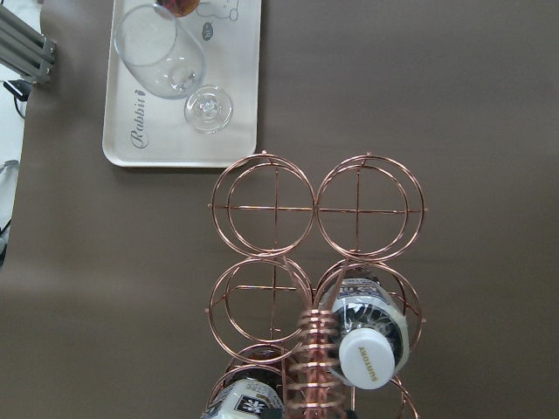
[request] Give me the depth of the spot at pixel (195, 102).
[reply] 57.7 cm
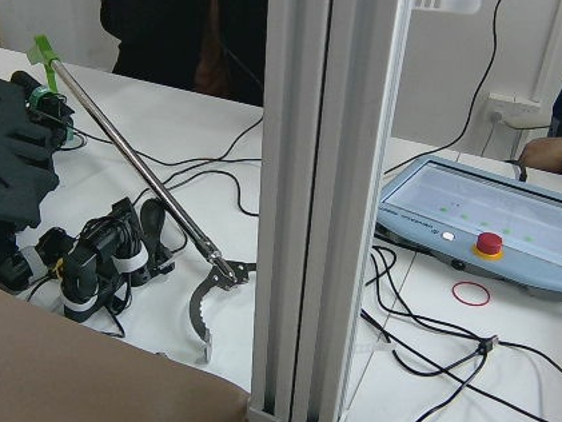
[request] Give me the depth of the spot at pixel (238, 398).
[reply] 47.3 cm
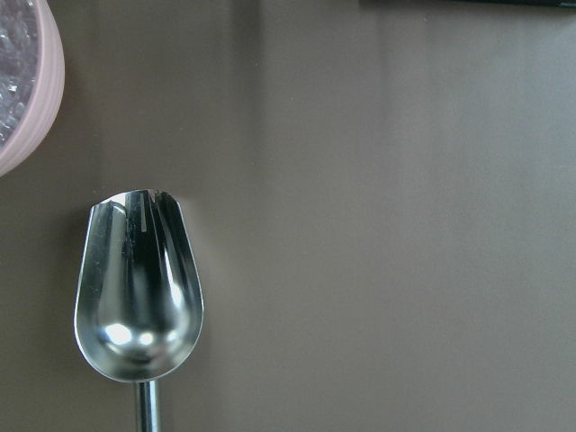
[request] Give me the depth of the spot at pixel (562, 126).
[reply] 37.9 cm
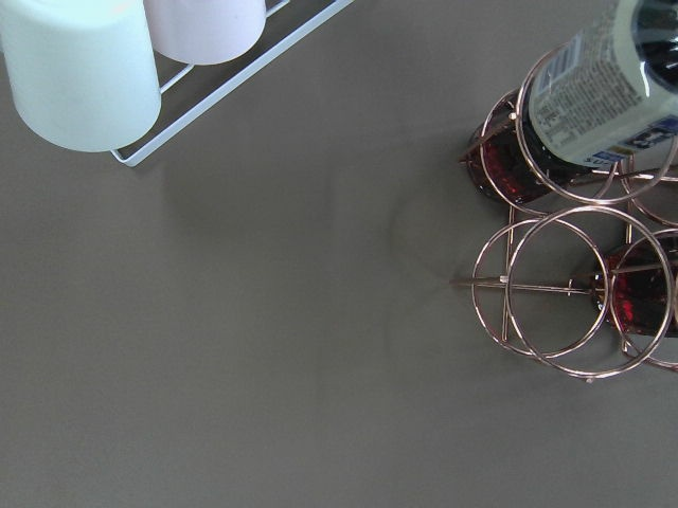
[request] Give me the depth of the spot at pixel (156, 296).
[reply] 35.6 cm
